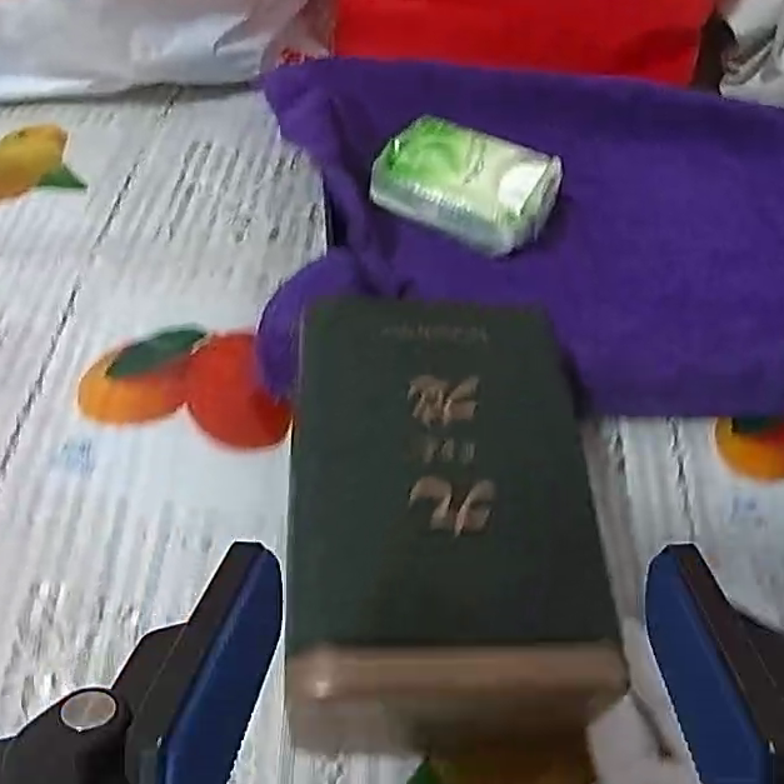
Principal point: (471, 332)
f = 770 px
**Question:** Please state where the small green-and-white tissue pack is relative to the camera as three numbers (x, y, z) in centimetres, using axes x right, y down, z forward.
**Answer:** (0.1, -8.5, 33.3)

